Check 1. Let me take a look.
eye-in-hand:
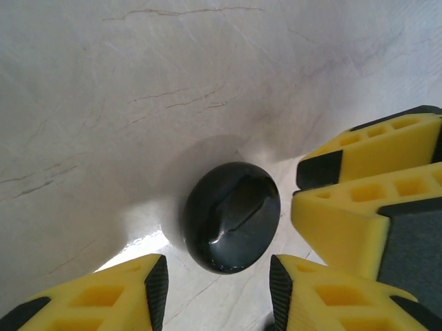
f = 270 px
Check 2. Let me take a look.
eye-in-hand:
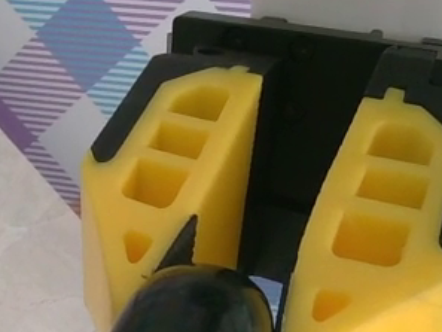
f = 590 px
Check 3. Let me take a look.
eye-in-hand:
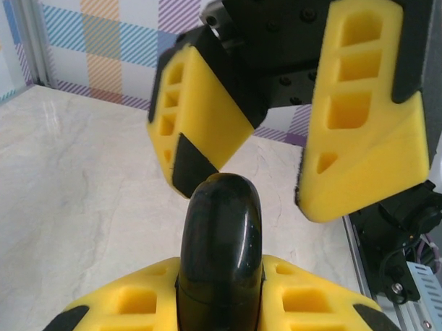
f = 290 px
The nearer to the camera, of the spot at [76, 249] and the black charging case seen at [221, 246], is the black charging case seen at [221, 246].
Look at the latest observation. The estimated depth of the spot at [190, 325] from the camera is 0.064 m.
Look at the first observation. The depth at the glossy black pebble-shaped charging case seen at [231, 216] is 0.105 m.
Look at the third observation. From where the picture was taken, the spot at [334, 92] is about 0.078 m away.
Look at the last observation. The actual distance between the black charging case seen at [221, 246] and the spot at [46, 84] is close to 0.825 m.
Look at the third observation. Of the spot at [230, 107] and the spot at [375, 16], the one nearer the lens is the spot at [375, 16].
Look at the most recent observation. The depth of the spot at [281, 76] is 0.143 m.
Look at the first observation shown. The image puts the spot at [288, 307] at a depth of 0.073 m.
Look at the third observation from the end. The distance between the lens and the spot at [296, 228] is 0.112 m.
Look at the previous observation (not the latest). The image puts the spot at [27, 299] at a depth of 0.497 m.
